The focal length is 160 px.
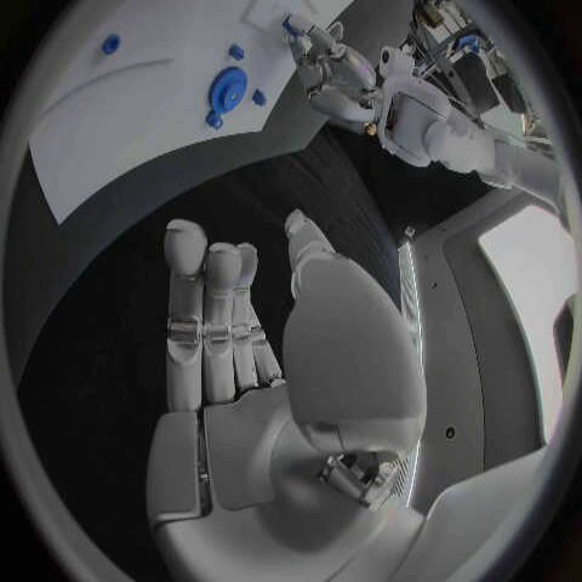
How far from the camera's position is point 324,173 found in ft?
4.553

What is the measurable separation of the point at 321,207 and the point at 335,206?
0.746 feet

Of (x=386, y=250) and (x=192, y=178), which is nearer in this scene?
(x=192, y=178)

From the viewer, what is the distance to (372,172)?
2.136m

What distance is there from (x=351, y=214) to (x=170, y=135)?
168.0 cm

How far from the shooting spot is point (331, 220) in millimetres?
1251

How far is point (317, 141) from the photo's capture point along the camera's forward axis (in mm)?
1477

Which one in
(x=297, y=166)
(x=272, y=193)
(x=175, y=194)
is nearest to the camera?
(x=175, y=194)

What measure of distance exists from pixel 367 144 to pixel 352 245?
1681mm

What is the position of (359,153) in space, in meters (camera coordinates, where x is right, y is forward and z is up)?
(1.137, 2.055, 1.715)

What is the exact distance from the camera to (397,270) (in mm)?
2132

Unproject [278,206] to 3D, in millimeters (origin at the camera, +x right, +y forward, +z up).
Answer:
(-48, 917, 398)

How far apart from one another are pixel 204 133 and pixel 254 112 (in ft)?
0.358

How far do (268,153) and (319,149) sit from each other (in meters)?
1.385

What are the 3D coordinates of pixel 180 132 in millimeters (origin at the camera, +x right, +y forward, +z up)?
(-145, 154, 173)

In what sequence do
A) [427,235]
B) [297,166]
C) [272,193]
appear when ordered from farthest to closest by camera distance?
[427,235], [297,166], [272,193]

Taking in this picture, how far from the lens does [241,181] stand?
0.785 m

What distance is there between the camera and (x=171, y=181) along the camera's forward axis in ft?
0.713

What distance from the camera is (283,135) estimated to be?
411mm

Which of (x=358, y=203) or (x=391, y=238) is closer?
(x=358, y=203)

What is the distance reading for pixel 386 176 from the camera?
2.059 metres

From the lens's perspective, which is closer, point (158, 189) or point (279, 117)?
point (158, 189)

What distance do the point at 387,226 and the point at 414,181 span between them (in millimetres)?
773
